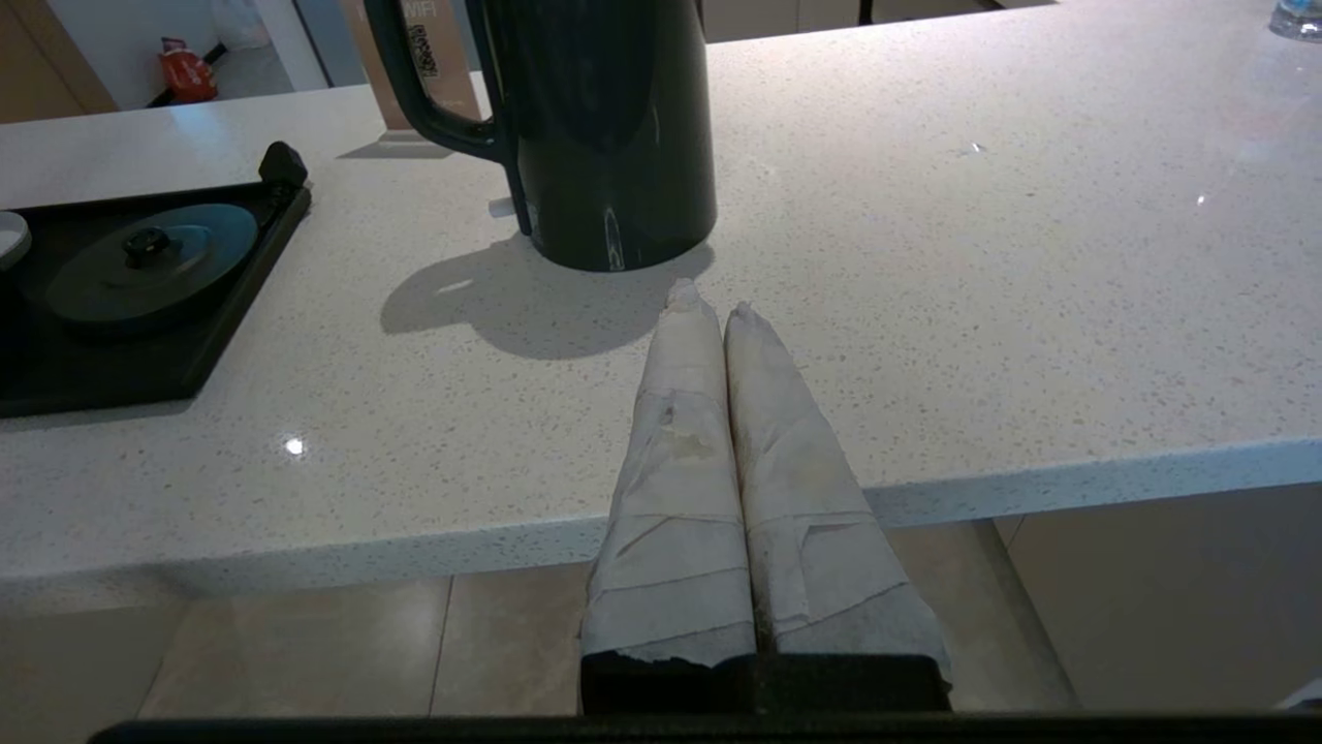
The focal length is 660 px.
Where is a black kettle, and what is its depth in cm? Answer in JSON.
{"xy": [593, 125], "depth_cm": 38.1}
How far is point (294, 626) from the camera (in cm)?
117.9
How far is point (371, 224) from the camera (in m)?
0.517
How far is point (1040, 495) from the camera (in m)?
0.326
